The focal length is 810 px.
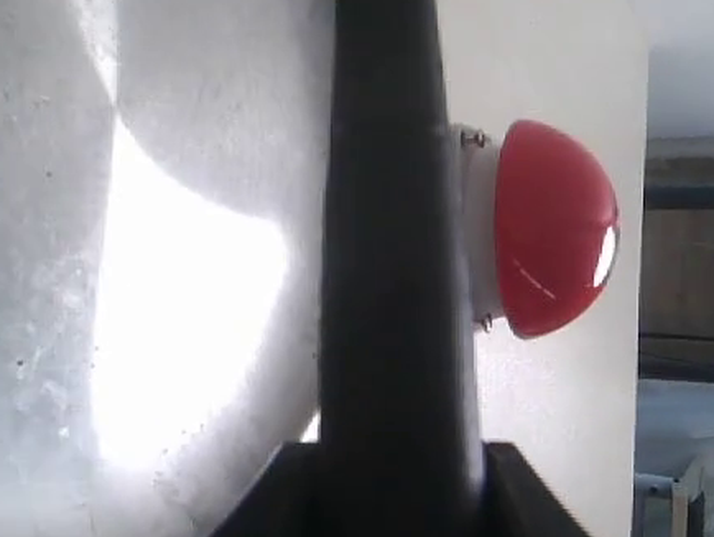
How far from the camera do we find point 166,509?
18.3 centimetres

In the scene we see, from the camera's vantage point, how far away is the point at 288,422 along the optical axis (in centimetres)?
23.1

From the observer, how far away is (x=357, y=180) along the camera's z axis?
11.1 cm

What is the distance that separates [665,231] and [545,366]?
10.928 feet

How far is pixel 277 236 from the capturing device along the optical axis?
0.756 feet

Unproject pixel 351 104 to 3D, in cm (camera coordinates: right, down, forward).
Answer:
(-0.1, -2.4, 11.8)

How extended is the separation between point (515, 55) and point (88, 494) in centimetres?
36.9

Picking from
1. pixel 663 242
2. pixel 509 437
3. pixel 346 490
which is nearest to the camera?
pixel 346 490

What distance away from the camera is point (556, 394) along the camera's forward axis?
56.0 centimetres

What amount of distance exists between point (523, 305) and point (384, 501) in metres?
0.222

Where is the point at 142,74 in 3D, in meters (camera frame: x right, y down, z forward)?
(-0.049, -0.044, 0.190)

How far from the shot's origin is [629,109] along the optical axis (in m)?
0.813

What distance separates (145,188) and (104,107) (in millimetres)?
20

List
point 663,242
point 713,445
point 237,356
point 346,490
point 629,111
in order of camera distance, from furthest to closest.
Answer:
point 663,242 → point 713,445 → point 629,111 → point 237,356 → point 346,490

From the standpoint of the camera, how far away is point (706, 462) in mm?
2076

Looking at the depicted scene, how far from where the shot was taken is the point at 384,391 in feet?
0.316

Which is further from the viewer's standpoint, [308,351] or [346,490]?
[308,351]

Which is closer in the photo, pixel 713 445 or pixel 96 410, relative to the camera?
pixel 96 410

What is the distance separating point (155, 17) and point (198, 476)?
0.109m

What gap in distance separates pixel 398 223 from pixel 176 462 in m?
0.110

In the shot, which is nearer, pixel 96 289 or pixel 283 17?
pixel 96 289

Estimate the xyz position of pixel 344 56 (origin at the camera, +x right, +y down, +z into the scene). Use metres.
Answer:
(-0.002, -0.032, 0.123)

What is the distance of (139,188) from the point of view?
0.189 metres
